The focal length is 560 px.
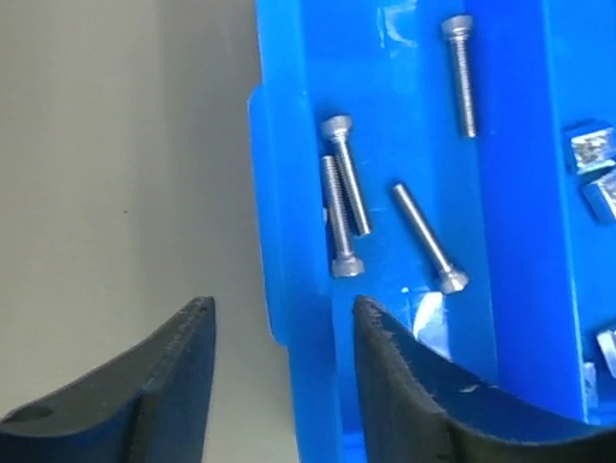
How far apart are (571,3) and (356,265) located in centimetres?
14.4

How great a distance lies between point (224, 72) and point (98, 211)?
75mm

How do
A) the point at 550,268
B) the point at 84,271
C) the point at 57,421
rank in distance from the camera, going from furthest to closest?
the point at 84,271 → the point at 550,268 → the point at 57,421

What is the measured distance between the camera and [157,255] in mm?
219

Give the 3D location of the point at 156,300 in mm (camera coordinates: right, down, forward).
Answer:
(-61, 28, 218)

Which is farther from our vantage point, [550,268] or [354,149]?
[354,149]

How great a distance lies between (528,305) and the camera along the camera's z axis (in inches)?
8.01

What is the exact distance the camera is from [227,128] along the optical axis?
0.730 ft

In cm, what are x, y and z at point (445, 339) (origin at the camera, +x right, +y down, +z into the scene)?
(5.6, 4.4, 23.0)

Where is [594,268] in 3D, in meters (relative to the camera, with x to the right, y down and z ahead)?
(0.120, 0.016, 0.238)

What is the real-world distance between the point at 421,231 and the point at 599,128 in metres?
0.089

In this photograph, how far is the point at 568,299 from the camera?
0.180 meters

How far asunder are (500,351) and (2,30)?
239mm

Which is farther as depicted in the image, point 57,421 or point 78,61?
point 78,61

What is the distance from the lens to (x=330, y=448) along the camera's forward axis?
5.60 inches

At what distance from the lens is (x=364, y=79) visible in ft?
0.743

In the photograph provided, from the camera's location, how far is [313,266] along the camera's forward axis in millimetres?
144

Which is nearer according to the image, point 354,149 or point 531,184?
point 531,184

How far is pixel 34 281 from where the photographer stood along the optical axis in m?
0.212

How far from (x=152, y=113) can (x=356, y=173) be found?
0.279ft

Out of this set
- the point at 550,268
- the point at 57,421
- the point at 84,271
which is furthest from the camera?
the point at 84,271

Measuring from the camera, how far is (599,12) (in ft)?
0.784

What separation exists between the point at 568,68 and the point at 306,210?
0.157 metres
